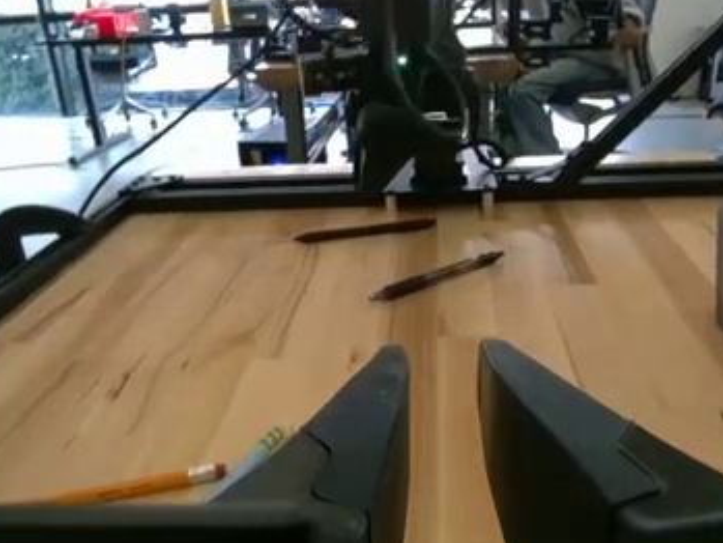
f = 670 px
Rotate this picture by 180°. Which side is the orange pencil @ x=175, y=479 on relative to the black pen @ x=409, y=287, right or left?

Right

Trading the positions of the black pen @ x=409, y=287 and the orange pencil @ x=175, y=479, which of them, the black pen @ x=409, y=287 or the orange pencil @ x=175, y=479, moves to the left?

The black pen

